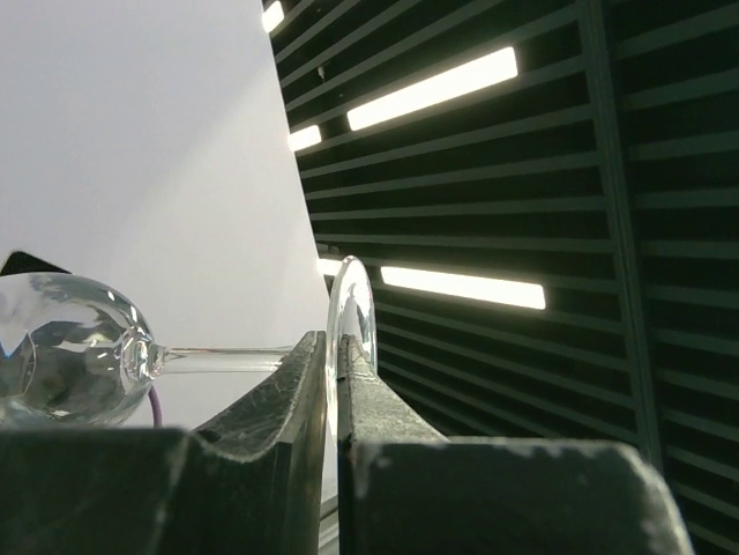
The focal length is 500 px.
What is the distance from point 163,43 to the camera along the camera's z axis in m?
0.743

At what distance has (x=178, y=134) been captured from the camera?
768 mm

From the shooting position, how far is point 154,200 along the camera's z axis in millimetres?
753

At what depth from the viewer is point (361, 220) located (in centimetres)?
295.3

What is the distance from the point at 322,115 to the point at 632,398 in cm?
215.4

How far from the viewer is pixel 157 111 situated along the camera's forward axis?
0.747 m

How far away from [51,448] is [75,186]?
778mm

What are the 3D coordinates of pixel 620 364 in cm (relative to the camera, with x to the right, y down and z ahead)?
(94.2, 32.8, 189.4)

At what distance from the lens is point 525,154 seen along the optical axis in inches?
76.62

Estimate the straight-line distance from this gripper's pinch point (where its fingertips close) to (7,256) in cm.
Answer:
68.9

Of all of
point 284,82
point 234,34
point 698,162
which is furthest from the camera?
point 284,82

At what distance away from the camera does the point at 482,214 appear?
2.224m

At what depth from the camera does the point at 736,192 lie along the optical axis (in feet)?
4.619

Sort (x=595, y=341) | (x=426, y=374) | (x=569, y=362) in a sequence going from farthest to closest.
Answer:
(x=426, y=374)
(x=569, y=362)
(x=595, y=341)

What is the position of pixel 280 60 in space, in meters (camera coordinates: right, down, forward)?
(-0.564, -1.361, 3.131)

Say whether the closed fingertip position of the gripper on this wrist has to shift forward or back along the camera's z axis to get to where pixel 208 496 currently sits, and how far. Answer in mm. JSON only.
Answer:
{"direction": "back", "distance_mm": 107}

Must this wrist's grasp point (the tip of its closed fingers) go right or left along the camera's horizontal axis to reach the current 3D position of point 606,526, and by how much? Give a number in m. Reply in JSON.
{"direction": "right", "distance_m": 0.025}

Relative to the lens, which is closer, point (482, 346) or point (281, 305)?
point (281, 305)

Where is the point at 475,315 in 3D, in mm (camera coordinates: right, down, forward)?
(512, 183, 2450)

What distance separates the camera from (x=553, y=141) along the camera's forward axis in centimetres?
183.3

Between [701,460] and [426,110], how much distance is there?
1.736 meters

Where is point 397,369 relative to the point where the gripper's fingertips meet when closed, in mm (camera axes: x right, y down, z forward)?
(181, 541, 2901)

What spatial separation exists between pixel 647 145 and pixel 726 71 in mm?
270

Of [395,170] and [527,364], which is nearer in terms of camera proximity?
[527,364]

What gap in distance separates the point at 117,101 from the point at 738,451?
2.156 metres

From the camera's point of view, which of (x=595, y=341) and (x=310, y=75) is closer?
(x=595, y=341)

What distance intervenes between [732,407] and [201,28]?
1960 millimetres
